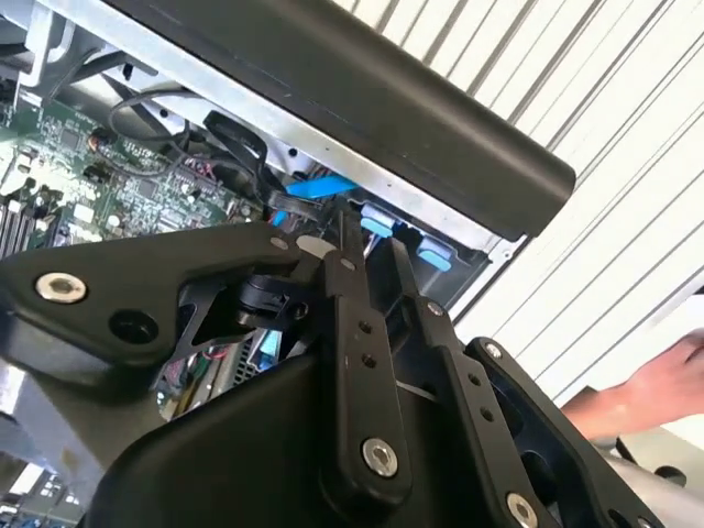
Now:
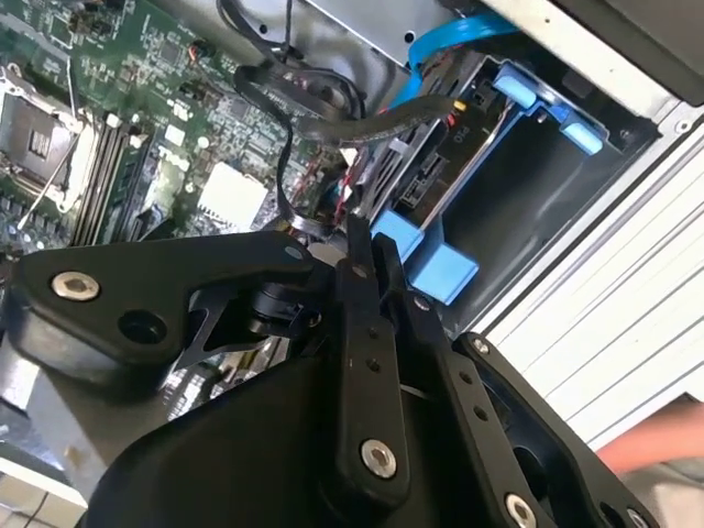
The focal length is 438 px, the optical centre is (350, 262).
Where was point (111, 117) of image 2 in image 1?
[12, 202]
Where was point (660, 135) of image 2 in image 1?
[491, 261]
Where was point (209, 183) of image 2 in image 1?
hidden
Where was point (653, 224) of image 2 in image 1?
[533, 265]
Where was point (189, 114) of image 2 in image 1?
[97, 194]
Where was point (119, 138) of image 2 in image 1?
[23, 221]
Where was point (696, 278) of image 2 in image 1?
[572, 305]
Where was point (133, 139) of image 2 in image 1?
[39, 223]
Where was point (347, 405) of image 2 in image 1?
on the gripper
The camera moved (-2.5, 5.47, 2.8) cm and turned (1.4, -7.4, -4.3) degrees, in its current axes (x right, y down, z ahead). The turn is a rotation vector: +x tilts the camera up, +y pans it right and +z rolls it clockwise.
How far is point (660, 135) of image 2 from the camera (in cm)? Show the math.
In image 1: (491, 261)
Lens distortion: small
Corrected for the turn = (491, 261) rotated by (-1.4, 7.4, 4.3) degrees = (556, 285)
Parallax in y = 285 - 135 = 150 px
Pixels from centre = 285 - 262 = 23 px
Depth = (focal length * move down - pixels from centre * move ahead) / parallax = (438 * 5.47 - 23 * 2.8) / 150 = (2395.86 - 64.4) / 150 = 2331.46 / 150 = 15.5 cm
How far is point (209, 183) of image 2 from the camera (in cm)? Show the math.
In image 1: hidden, so can't triangulate
Estimated depth ≈ 34.2 cm
